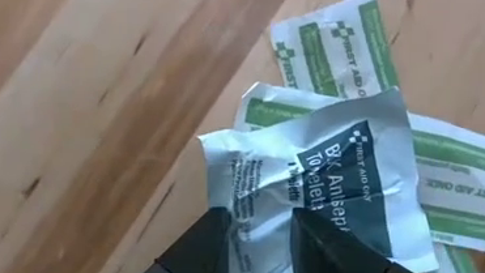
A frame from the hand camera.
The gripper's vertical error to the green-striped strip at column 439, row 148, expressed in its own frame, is 0.018 m up.
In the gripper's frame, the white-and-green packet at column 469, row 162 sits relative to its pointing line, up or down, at 0.014 m up.
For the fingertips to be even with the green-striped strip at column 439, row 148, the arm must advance 0.014 m.
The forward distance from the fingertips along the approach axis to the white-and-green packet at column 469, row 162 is 0.015 m.
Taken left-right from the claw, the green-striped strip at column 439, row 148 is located 0.050 m right.
